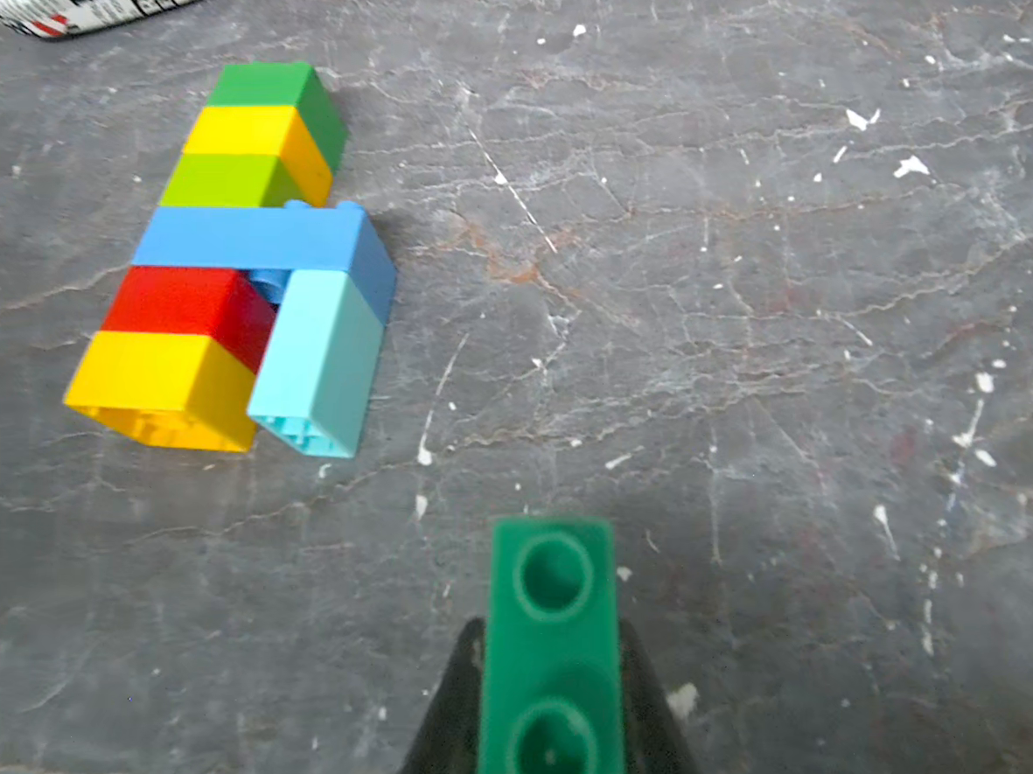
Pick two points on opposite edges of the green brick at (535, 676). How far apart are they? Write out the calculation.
Real size: about 1.6 cm
Edges: (484, 676), (619, 676)
Size in pixels = 619 - 484 = 135 px
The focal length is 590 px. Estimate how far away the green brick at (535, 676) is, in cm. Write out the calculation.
Distance = focal length * real size / size in pixels = 590 * 1.6 / 135 = 7.0 cm
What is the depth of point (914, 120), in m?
0.21
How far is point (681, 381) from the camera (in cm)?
16.7
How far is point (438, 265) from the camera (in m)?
0.19
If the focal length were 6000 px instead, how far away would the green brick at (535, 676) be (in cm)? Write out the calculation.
Distance = focal length * real size / size in pixels = 6000 * 1.6 / 135 = 71.1 cm
